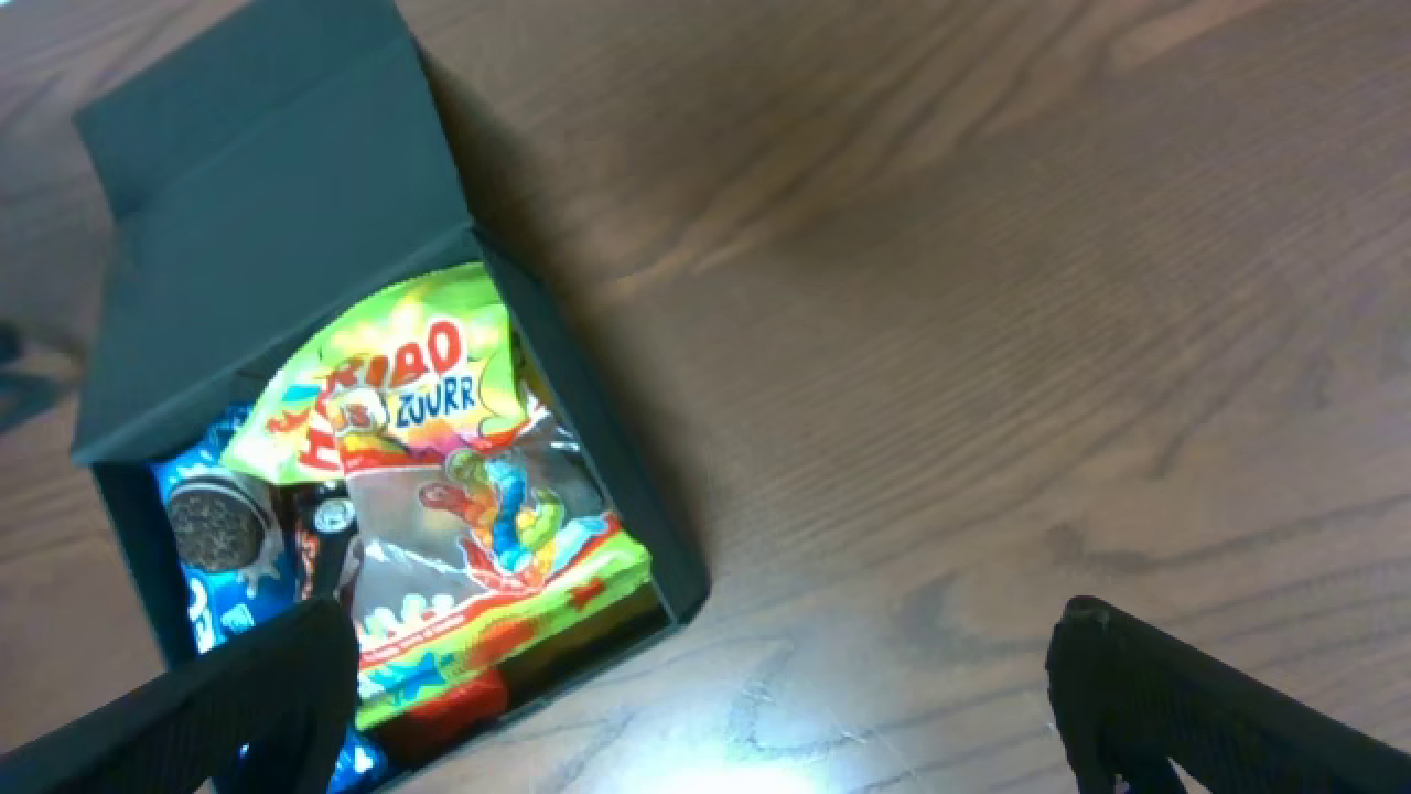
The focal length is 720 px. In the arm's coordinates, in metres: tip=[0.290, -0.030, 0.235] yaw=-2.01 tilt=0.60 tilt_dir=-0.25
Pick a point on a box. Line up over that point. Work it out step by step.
Box: pixel (272, 153)
Where the gripper would land: (771, 553)
Error right in the picture ~ -0.261 m
Error up in the picture ~ 0.208 m
Picture right, in the arm's axes = (cos(yaw), sin(yaw)) = (cos(-2.01), sin(-2.01)) = (-0.425, -0.905)
Picture up, in the arm's axes = (-sin(yaw), cos(yaw)) = (0.905, -0.425)
Move = error right * picture right + error up * picture up = -0.261 * (-0.425, -0.905) + 0.208 * (0.905, -0.425) = (0.299, 0.148) m
Goal = tip + move = (0.290, -0.030) + (0.299, 0.148) = (0.589, 0.118) m
Length of the move = sqrt(0.299**2 + 0.148**2) = 0.334 m
Lined up before the move (within 0.02 m)? 0.334 >= 0.02, so no
